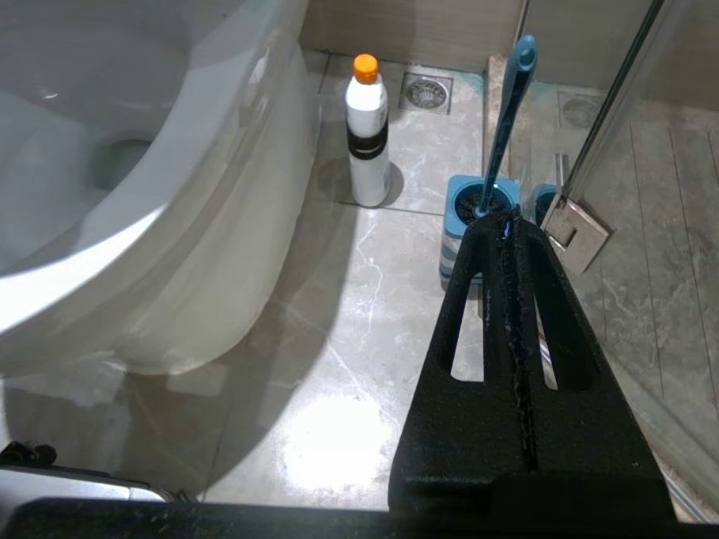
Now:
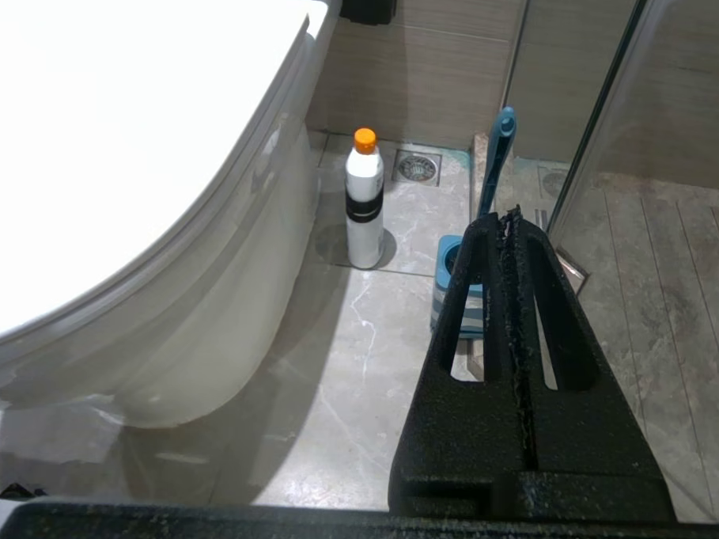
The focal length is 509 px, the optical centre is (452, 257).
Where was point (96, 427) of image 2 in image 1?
[100, 373]
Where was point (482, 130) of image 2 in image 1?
[498, 52]
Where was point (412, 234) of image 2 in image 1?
[420, 169]
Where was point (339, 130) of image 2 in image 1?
[340, 50]
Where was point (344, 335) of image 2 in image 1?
[349, 278]
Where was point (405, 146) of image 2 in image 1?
[413, 69]
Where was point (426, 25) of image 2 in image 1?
out of view
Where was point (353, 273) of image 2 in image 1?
[357, 211]
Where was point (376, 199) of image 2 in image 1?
[380, 133]
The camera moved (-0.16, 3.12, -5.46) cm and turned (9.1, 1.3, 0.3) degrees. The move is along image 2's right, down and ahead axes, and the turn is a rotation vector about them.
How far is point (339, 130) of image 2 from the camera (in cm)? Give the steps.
Match in image 1: (340, 50)
Lens distortion: small
Corrected for the turn = (340, 50) rotated by (-9.1, -1.3, -0.3) degrees = (333, 139)
Disparity in y = 139 - 130 = 9 px, too small to triangulate
Depth by eye: about 113.4 cm
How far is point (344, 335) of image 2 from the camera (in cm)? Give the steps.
Match in image 1: (349, 278)
Lens distortion: small
Corrected for the turn = (349, 278) rotated by (-9.1, -1.3, -0.3) degrees = (335, 361)
Disparity in y = 361 - 335 = 26 px
Pixels from centre = 361 - 257 = 104 px
Depth = (focal length * move down - pixels from centre * move ahead) / disparity = (509 * 3.12 - 104 * (-5.46)) / 26 = (1588.08 - (-567.84)) / 26 = 2155.92 / 26 = 82.9 cm
